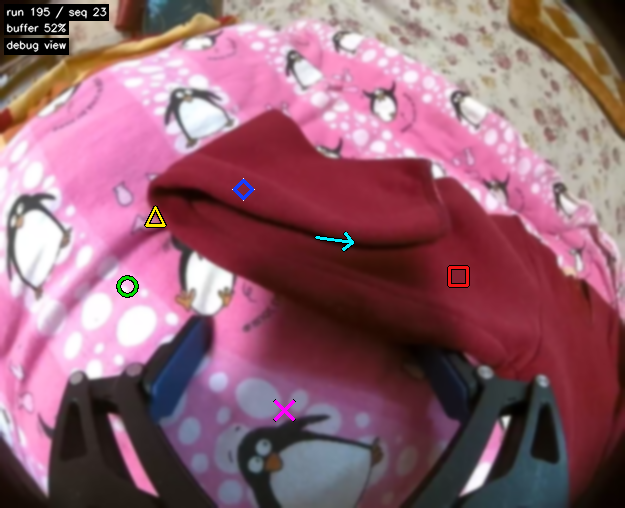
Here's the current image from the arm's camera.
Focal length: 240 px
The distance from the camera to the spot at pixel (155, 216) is 11 cm.
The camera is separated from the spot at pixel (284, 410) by 8 cm.
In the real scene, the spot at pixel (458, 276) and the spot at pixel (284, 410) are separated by 10 cm, point to point.
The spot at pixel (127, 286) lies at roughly 10 cm from the camera.
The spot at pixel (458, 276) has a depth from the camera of 11 cm.
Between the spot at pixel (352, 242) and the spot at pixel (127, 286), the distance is 12 cm.
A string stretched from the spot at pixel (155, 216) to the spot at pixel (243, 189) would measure 5 cm.
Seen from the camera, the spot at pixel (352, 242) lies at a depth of 11 cm.
